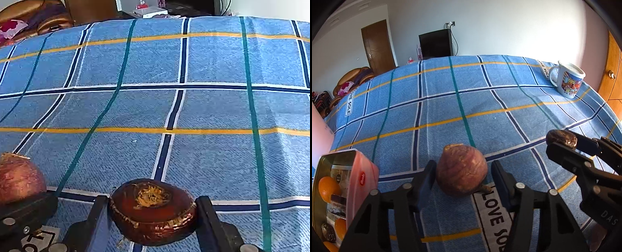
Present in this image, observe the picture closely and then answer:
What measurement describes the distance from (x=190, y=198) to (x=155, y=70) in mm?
219

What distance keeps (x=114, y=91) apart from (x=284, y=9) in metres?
1.204

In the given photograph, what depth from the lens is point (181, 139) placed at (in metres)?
0.215

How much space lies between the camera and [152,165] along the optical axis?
0.641ft

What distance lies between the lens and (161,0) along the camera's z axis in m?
2.141

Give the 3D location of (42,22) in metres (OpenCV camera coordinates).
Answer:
(-1.515, -1.422, 2.901)

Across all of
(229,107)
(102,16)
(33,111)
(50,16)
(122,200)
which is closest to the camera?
(122,200)

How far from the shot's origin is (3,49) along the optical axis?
39.8cm

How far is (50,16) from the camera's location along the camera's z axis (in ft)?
9.899

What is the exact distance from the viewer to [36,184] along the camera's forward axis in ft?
0.505

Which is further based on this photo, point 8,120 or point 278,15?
point 278,15

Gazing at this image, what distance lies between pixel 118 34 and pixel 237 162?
247 mm

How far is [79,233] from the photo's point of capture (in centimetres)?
8.0

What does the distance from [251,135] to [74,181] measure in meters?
0.156

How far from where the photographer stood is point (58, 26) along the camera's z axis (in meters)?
2.912

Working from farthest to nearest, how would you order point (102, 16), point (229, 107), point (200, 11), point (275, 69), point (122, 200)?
point (102, 16) → point (200, 11) → point (275, 69) → point (229, 107) → point (122, 200)

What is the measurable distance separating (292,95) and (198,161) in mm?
148

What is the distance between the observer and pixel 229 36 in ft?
0.967

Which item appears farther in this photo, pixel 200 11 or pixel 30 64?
pixel 200 11

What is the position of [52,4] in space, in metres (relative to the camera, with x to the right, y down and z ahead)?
(-1.508, -1.839, 3.146)

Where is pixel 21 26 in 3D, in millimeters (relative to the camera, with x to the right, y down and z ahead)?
(-1823, -1393, 2851)

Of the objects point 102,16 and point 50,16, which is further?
point 102,16

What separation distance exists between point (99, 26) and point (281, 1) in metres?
1.146
